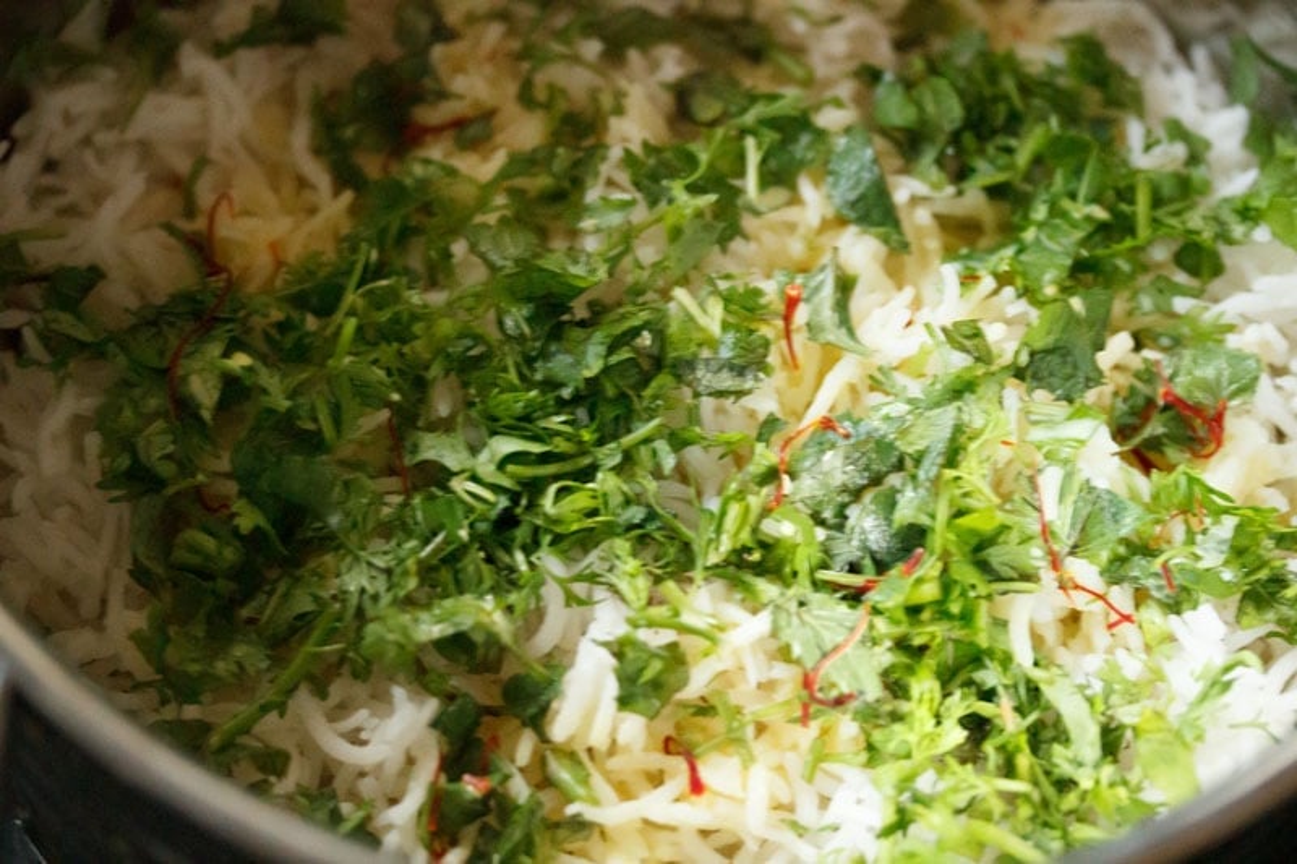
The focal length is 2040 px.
Question: The cilantro leaf @ x=863, y=188 and the red saffron thread @ x=211, y=310: distance? Give it in centimetres.
Answer: Close to 8.4 cm.

Question: Along the viewing direction, how far away is the red saffron thread @ x=211, y=310? Give it in centimetres.
Answer: Looks like 25.2 cm.

